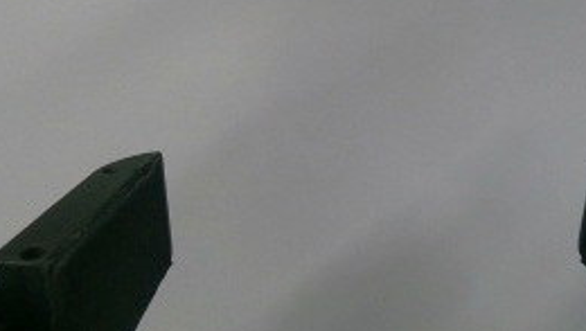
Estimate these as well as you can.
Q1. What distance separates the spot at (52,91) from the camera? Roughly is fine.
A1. 22 cm

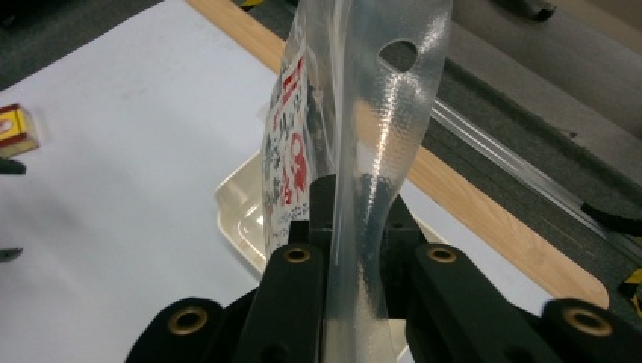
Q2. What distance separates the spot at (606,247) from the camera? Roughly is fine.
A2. 108 cm

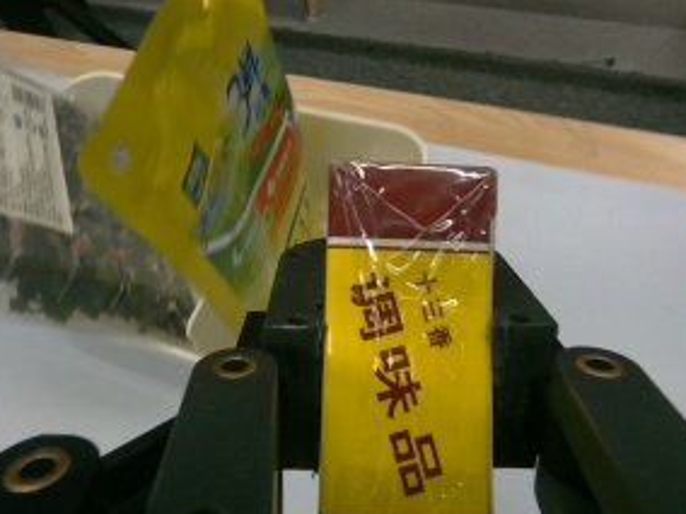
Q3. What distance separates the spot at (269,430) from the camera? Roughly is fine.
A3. 6 cm

